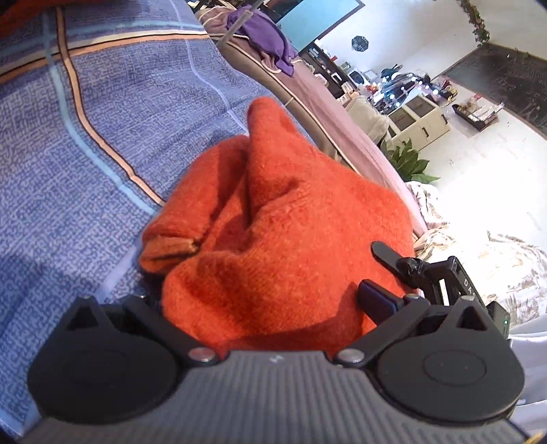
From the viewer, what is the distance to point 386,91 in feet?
11.482

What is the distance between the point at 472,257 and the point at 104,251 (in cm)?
129.7

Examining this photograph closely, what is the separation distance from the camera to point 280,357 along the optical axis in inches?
2.36

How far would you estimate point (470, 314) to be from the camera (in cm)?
7.3

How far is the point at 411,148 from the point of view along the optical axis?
2.172 meters

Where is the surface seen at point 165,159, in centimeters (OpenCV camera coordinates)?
(-6.5, -3.6, 13.8)

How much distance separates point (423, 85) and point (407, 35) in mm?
1505

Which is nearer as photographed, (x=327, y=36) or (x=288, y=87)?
(x=288, y=87)

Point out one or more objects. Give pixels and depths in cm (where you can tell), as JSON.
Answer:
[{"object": "orange knitted garment", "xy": [284, 222]}, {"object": "blue patterned blanket", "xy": [85, 154]}, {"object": "purple cloth", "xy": [267, 38], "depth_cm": 58.0}, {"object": "ribbed cuff", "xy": [168, 244]}]

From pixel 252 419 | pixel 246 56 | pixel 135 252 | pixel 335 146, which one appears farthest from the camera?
pixel 335 146

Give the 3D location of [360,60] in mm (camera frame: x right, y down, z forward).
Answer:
(1612, -3055, 3951)

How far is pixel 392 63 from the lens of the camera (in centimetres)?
383.5

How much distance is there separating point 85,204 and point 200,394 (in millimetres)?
94

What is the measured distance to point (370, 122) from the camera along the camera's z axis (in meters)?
2.190

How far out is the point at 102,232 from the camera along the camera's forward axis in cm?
9.3

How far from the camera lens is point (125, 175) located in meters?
0.113

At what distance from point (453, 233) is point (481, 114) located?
1.984 m

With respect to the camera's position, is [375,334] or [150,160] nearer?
[375,334]
